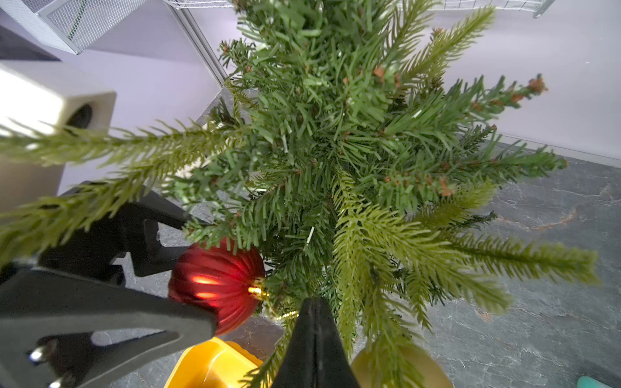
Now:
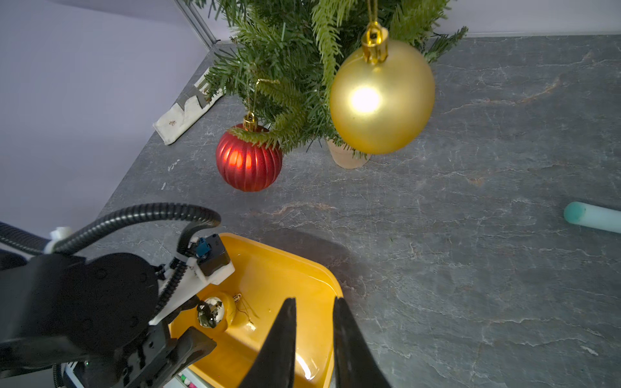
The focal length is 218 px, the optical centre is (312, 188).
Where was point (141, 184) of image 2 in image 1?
hidden
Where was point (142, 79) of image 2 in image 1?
[147, 117]
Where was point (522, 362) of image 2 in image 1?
out of view
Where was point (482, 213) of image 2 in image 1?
[489, 358]
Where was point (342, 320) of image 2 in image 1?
on the gripper
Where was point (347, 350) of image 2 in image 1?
on the gripper
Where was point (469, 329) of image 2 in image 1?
out of view
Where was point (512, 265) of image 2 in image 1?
out of view
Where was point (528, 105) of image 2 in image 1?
[543, 235]
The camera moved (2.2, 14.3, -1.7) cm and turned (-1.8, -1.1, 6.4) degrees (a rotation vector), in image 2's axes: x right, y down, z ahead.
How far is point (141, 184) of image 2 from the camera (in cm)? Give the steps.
In image 1: hidden, so can't triangulate
Depth ≈ 55.5 cm
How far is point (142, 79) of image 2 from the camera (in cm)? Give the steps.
In image 1: (147, 117)
Lens distortion: small, but non-square pixels can throw off triangulation
Depth ≈ 62.7 cm
